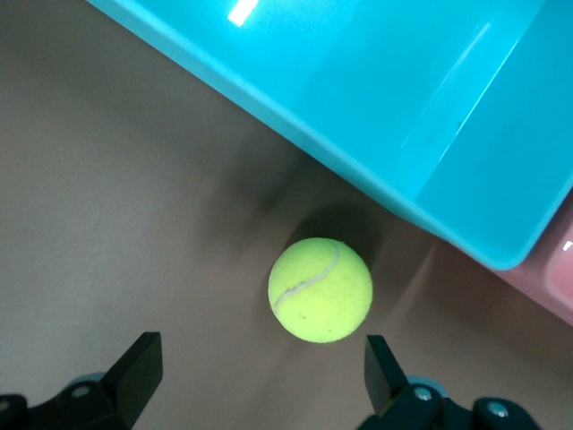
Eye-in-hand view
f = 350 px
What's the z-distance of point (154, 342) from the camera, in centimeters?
Approx. 14.3 centimeters.
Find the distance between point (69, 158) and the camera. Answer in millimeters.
Approx. 222 millimeters.
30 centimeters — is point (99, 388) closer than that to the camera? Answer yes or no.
Yes.
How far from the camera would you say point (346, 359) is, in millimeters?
Approx. 280 millimeters.
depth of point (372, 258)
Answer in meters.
Approx. 0.270 meters.
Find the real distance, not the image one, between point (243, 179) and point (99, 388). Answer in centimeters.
Approx. 16.0 centimeters.
